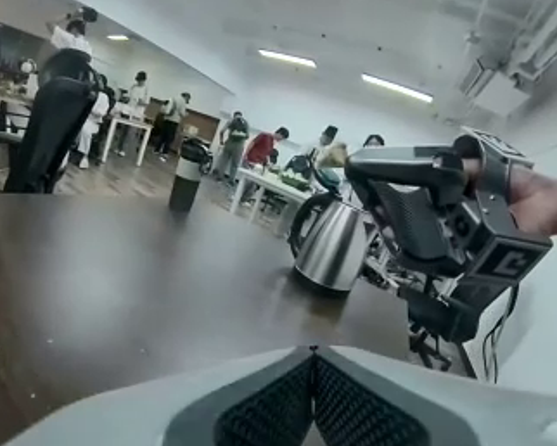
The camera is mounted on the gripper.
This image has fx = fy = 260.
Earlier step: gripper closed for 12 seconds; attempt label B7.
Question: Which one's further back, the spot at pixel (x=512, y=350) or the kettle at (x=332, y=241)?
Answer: The spot at pixel (x=512, y=350).

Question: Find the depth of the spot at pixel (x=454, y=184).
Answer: 201 millimeters.

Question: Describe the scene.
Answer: A dark tabletop fills the foreground, with a metal kettle and a dark cylindrical container on it, and a black gripper device reaches in from the right. Behind it, several people stand around white tables in a bright room with a wooden-looking floor.

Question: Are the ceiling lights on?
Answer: Yes, the ceiling lights are on.

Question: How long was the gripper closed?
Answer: The gripper was closed for 12 seconds.

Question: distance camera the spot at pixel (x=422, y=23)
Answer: 2535 millimeters.

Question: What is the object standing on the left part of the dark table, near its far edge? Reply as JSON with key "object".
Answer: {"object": "dark cylindrical bottle or tumbler with a lighter band"}

